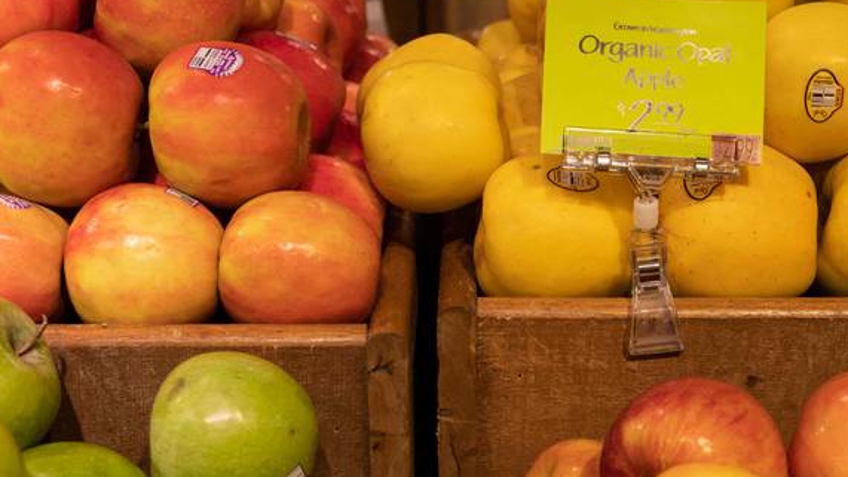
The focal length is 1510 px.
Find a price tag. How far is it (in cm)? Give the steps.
Pixel: (654, 76)
Endpoints: (545, 66), (765, 89)
Span in the image = sqrt((765 - 545)^2 + (89 - 66)^2) = 221 px
Actual span: about 9.9 cm
Depth = focal length * actual span / span in the image = 1510 * 9.9 / 221 = 67.6 cm
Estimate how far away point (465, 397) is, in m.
0.669
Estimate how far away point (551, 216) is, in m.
0.674
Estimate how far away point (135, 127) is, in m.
0.731
